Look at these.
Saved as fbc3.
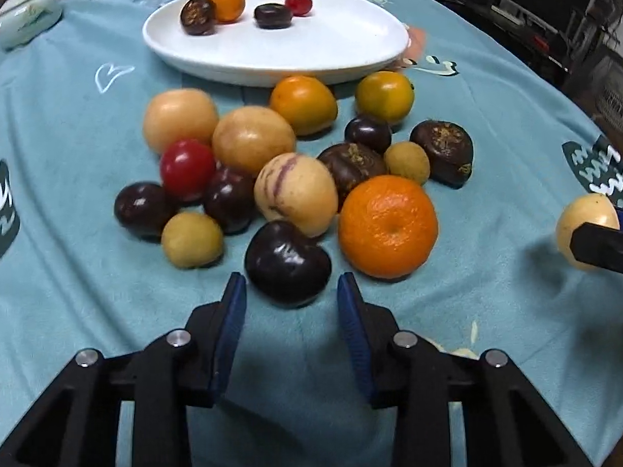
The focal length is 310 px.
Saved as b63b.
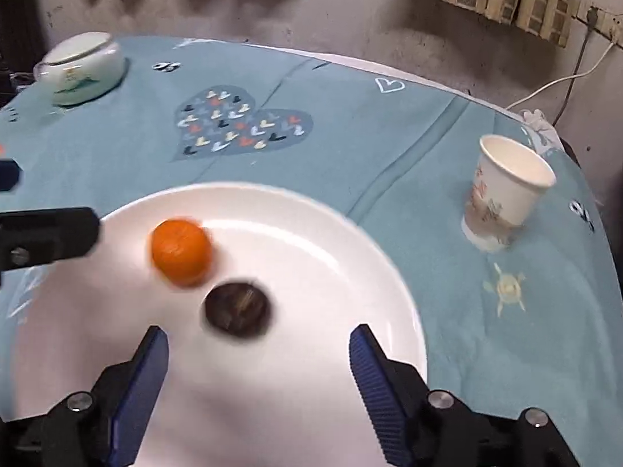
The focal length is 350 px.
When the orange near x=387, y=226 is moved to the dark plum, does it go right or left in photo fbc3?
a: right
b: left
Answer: b: left
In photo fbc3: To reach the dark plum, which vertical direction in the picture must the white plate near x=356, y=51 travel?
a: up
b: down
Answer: b: down
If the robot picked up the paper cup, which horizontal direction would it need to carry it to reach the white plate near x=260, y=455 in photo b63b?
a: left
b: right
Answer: a: left
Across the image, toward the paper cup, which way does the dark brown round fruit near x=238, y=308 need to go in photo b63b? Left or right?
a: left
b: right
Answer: b: right
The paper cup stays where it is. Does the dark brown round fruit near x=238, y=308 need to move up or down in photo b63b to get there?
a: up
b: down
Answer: a: up
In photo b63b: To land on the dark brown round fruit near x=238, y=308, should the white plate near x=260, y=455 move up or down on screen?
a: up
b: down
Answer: a: up
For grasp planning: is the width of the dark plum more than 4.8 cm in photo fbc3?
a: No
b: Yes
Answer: a: No
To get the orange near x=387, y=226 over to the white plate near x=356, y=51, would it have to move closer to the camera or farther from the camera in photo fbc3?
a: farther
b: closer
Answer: a: farther
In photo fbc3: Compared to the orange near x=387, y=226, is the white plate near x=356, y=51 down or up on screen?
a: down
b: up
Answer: b: up
